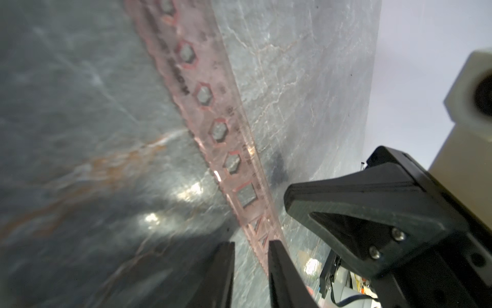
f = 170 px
How far must the jaws travel forward to reach the level of the brownish-red straight ruler? [millimetres] -> 9 mm
Calculate the end-effector-frame translation, excluding approach, that aligns the gripper with the brownish-red straight ruler. [millimetres] -> 24 mm left / 97 mm up
